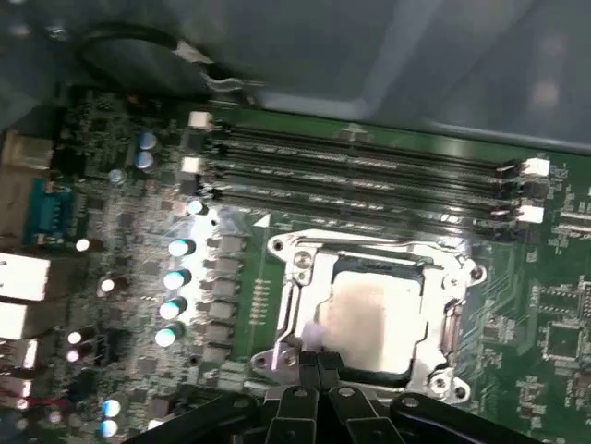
Any idea how far the cpu at x=374, y=315 is from the surface at x=410, y=96, in millimeters? about 95 millimetres
At what distance from the camera does the cpu at x=374, y=315 appear, in millimeters? about 167 millimetres
Depth to the surface at x=137, y=303, please. In millimeters, please. about 177 millimetres
Of the surface at x=410, y=96 and the surface at x=237, y=313, which lies nearer to the camera? the surface at x=410, y=96
Please identify which of the surface at x=177, y=231 and the surface at x=422, y=28 is nearest the camera. the surface at x=422, y=28
Depth to the surface at x=166, y=333, please. In millimeters, please. about 168 millimetres
What's the 3D distance the surface at x=510, y=199 to the surface at x=422, y=28, in millimeters? about 100 millimetres
